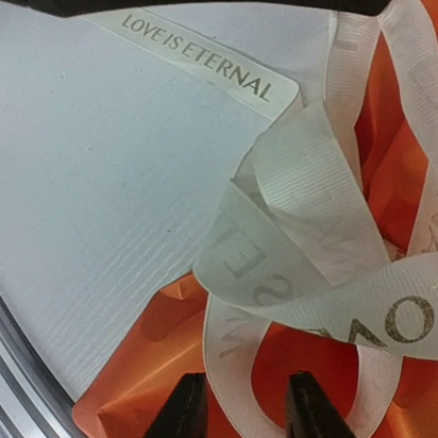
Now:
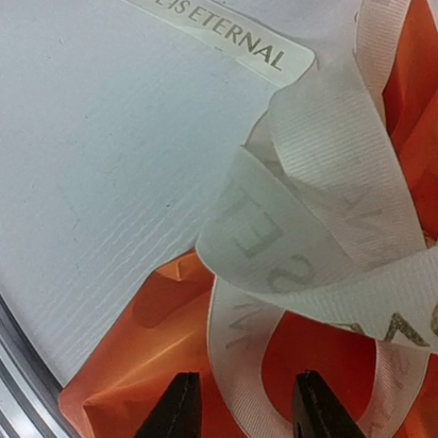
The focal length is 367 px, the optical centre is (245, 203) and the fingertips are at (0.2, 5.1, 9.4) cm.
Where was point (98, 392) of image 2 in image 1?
[111, 401]
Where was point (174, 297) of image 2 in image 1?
[177, 313]
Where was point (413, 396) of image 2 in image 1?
[389, 395]
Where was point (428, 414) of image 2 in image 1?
[410, 412]
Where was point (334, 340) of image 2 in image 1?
[322, 347]
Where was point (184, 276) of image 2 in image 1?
[185, 295]
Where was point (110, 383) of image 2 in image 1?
[121, 392]
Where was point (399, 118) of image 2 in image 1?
[371, 148]
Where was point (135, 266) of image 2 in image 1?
[140, 287]
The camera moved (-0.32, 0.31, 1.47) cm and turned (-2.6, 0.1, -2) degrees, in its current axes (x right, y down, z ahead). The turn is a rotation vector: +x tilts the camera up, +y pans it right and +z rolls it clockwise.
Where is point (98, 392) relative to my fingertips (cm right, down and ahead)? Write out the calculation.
Same point in image 1: (111, 401)
Lens distortion: too large to triangulate
Estimated depth ≈ 10.3 cm
Right of the camera ≈ -4.8 cm
Down from the camera ≈ 6.2 cm
From the fingertips = (right, down, depth) - fingertips = (-4.8, 6.2, 10.3) - (0.2, 5.1, 9.4) = (-5.0, 1.1, 0.9) cm
If I closed now, would that point be between the fingertips? no
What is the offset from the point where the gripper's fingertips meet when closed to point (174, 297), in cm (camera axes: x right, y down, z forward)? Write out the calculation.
Same point in image 1: (177, 313)
Lens distortion: small
Without the rotation = (177, 313) rotated by (2.6, -0.1, 2) degrees = (174, 293)
Parallax in y = 293 - 297 = -4 px, too small to triangulate
Estimated depth ≈ 11.2 cm
Right of the camera = (x - centre x) * depth / focal length = (174 - 245) * 11.2 / 367 = -2.2 cm
Down from the camera = (y - centre y) * depth / focal length = (297 - 203) * 11.2 / 367 = 2.9 cm
From the fingertips = (right, down, depth) - fingertips = (-2.2, 2.9, 11.2) - (0.2, 5.1, 9.4) = (-2.4, -2.2, 1.8) cm
If I closed now, would that point be between the fingertips? no
